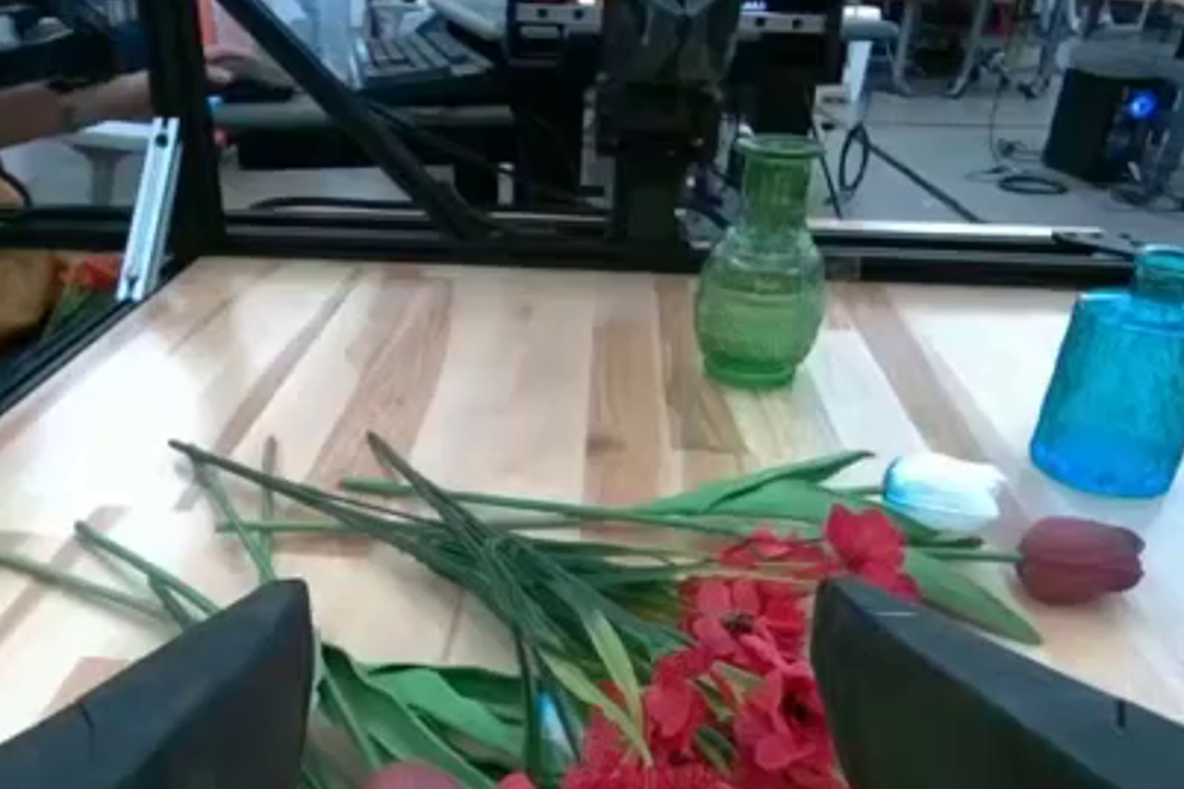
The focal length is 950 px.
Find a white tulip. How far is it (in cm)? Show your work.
Pixel: (941, 487)
Edge pixels: (886, 481), (1004, 507)
Apparent span = sqrt((1004 - 886)^2 + (507 - 481)^2) = 121 px
Real span: about 4.7 cm
Depth = focal length * real span / apparent span = 950 * 4.7 / 121 = 36.9 cm
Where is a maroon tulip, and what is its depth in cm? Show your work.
Pixel: (1079, 552)
Edge pixels: (1077, 516), (1077, 604)
Apparent span = 604 - 516 = 88 px
Real span: about 3.4 cm
Depth = focal length * real span / apparent span = 950 * 3.4 / 88 = 36.7 cm
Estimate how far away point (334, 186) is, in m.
0.86
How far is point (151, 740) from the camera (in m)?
0.07
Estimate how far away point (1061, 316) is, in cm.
63.3
